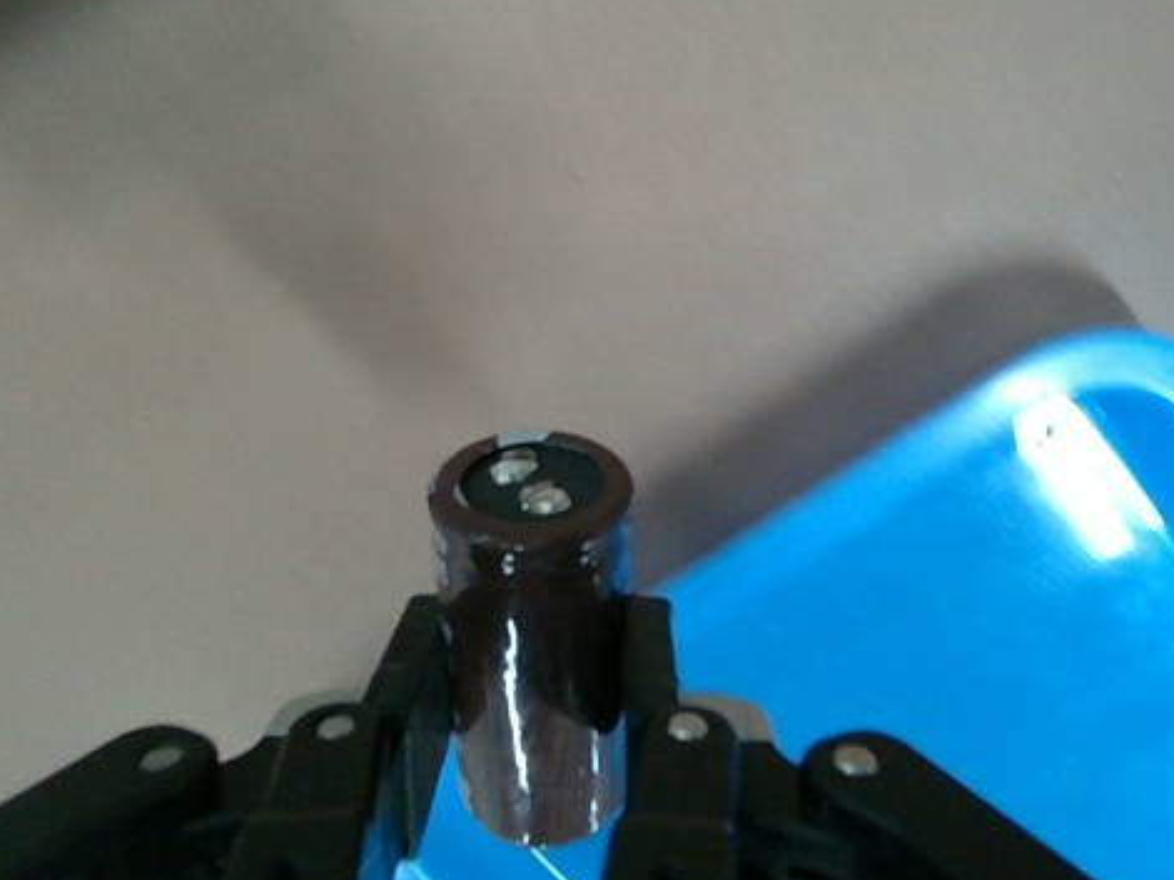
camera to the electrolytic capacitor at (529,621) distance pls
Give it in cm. Close to 13.7 cm.
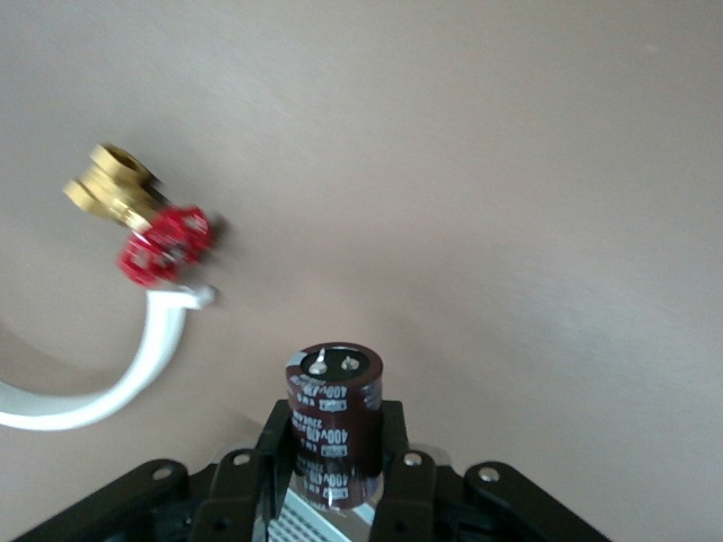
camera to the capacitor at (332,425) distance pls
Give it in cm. Close to 12.9 cm.
